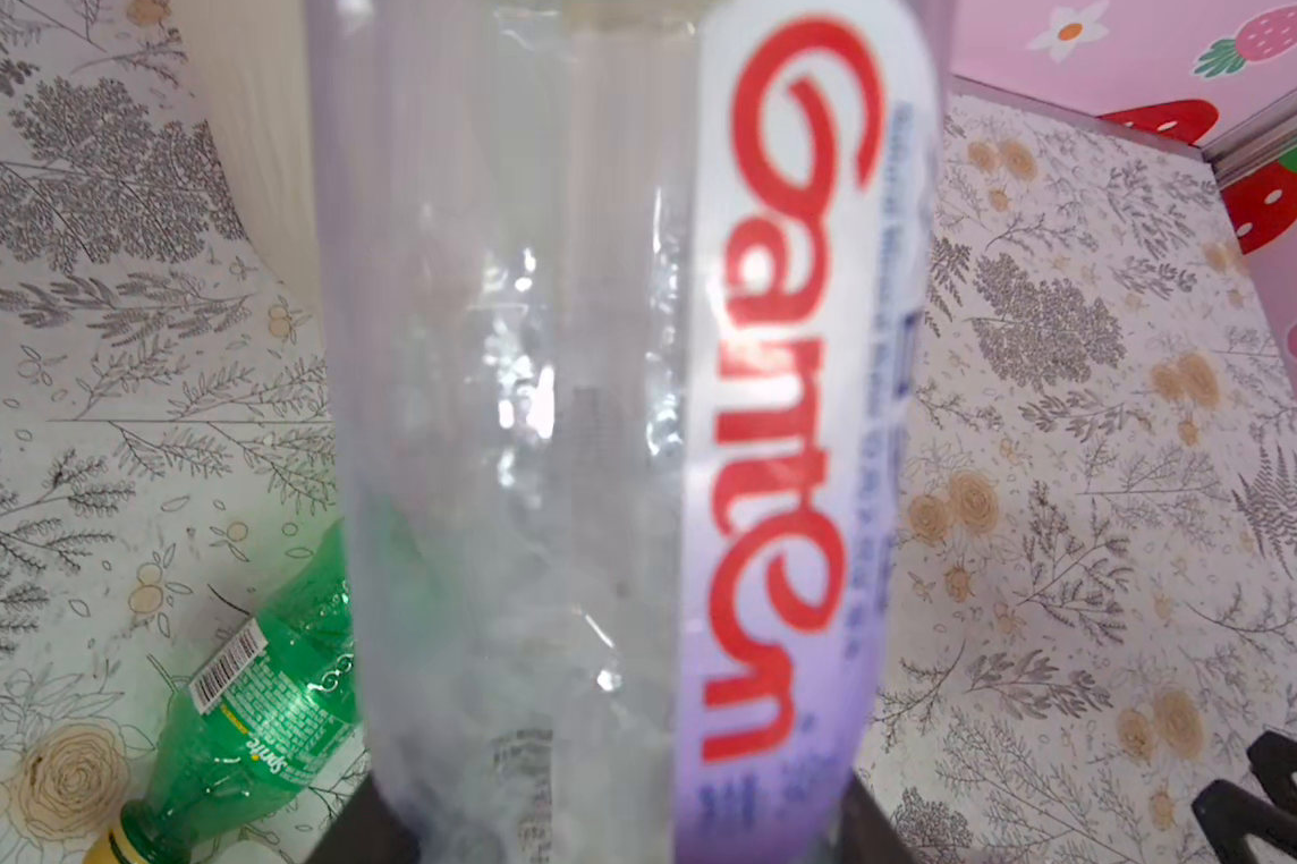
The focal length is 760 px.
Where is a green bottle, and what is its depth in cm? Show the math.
Pixel: (262, 716)
Edges: (189, 686), (299, 790)
Span in the image = sqrt((299 - 189)^2 + (790 - 686)^2) = 151 px
Real span ≈ 5.5 cm
Distance = focal length * real span / span in the image = 760 * 5.5 / 151 = 27.7 cm
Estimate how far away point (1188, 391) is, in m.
0.61
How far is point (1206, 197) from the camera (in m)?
0.73
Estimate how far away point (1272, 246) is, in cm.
74.9
